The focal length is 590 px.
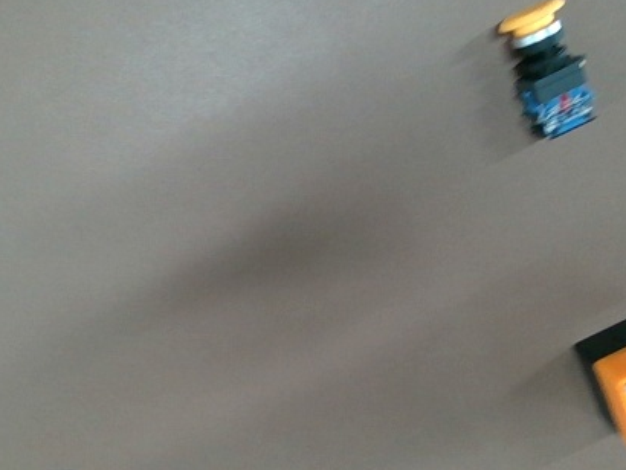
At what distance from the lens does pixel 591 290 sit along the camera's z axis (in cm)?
45.1

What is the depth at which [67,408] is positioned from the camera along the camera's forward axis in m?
0.438

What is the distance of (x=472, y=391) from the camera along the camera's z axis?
463 millimetres

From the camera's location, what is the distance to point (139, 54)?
384 mm

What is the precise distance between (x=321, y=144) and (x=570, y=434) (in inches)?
12.36

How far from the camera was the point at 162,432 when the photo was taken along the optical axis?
44.9 cm

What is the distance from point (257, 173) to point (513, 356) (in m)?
0.243

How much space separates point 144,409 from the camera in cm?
44.3

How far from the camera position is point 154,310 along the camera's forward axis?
42.5cm

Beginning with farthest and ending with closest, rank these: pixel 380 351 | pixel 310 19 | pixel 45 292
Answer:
pixel 380 351 → pixel 45 292 → pixel 310 19

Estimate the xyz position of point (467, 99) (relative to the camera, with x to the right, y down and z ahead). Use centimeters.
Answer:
(10.4, -9.1, 40.9)

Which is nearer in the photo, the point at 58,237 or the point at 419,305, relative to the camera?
the point at 58,237

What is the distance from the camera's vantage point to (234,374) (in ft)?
1.452

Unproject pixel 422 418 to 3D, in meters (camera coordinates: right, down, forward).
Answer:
(0.087, 0.147, 0.465)

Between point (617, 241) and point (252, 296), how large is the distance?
10.74 inches

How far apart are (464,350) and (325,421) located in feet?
0.400

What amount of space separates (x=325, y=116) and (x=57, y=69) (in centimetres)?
17.7

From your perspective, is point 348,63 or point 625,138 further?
point 625,138

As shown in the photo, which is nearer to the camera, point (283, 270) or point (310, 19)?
point (310, 19)

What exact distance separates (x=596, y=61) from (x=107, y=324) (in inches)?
15.22

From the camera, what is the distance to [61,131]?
391 millimetres

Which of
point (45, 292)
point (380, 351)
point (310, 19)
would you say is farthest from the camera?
point (380, 351)

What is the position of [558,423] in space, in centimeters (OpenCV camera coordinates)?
(20.0, 15.4, 47.7)
